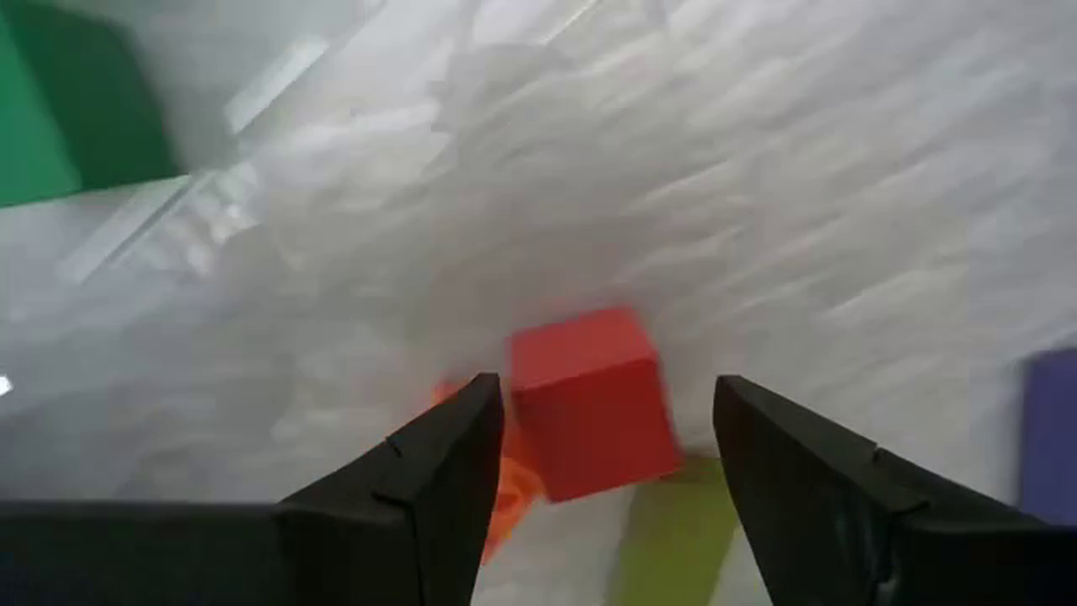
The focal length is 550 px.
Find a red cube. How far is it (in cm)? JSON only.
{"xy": [588, 404], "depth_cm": 10.9}
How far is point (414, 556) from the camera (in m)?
0.062
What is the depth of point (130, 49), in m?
0.109
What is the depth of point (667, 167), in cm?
12.5
